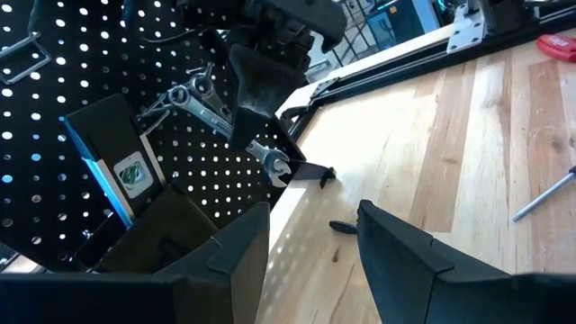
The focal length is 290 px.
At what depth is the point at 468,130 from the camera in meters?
0.352

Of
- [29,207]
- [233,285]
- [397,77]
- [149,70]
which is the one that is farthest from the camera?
[397,77]

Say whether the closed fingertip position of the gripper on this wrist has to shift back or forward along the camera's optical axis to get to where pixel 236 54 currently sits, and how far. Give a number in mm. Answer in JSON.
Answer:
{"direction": "forward", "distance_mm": 96}

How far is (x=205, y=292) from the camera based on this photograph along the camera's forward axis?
0.145ft

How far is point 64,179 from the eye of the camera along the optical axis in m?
0.264

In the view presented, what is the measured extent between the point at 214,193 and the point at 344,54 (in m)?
3.213

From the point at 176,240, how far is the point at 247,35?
17.6 cm

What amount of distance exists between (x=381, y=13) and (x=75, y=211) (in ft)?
7.624

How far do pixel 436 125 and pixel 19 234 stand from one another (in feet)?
1.509

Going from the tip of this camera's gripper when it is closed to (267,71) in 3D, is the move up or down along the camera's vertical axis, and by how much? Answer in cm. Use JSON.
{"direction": "up", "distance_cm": 8.7}

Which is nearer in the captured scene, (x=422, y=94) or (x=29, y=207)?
(x=29, y=207)

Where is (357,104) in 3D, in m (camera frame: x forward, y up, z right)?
(0.570, 0.116, 0.133)

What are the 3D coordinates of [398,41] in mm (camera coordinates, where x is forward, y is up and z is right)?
(2160, 912, 807)

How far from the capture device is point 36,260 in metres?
0.241

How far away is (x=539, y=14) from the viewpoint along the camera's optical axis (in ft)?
1.313

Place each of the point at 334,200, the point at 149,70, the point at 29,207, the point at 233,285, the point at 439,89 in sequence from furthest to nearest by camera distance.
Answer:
the point at 439,89, the point at 334,200, the point at 149,70, the point at 29,207, the point at 233,285

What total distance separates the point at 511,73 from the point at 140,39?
18.10 inches

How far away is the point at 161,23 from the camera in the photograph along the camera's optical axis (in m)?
0.337

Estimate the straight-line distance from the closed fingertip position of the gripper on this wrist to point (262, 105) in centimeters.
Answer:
13.8

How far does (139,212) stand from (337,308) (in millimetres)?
199

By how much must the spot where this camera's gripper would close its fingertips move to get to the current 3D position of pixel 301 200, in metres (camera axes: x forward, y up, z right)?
(0.336, -0.036, 0.007)

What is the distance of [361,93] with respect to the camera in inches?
23.42

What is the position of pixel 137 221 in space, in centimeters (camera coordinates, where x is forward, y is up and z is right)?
(22.3, -4.4, -11.7)

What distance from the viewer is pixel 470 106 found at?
37.9cm

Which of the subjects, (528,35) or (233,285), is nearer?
(233,285)

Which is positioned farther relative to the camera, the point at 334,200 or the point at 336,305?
the point at 334,200

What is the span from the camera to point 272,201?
44.3 centimetres
